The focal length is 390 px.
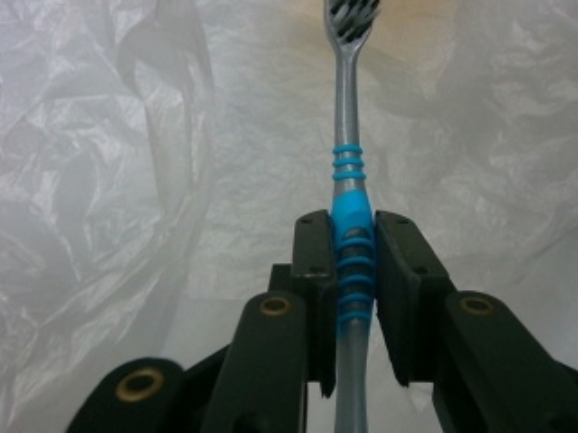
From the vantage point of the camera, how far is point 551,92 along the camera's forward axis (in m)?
0.193

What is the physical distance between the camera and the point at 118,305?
188 millimetres

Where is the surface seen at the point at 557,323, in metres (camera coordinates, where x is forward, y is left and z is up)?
(0.171, -0.124, -0.050)

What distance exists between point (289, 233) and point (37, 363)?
0.417ft

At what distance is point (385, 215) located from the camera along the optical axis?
10.5 centimetres

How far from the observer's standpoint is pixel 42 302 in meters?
0.191

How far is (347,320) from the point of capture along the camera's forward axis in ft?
0.304

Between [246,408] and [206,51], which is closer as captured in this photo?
[246,408]

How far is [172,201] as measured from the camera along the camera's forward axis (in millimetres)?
201

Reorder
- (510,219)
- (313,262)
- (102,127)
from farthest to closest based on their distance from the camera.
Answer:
(102,127)
(510,219)
(313,262)

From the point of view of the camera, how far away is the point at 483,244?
18.2 centimetres

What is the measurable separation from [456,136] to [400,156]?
3.1 cm

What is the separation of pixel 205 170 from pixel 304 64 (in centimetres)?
8.3

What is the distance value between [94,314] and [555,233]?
0.223 meters

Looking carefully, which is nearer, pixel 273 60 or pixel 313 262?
pixel 313 262

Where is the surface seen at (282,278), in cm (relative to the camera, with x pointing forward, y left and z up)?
(8.5, 0.1, -1.3)

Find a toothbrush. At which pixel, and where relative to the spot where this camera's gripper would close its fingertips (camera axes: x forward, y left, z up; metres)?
[349, 163], offset (0.000, 0.002, 0.022)

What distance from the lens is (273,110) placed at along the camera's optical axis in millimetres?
212
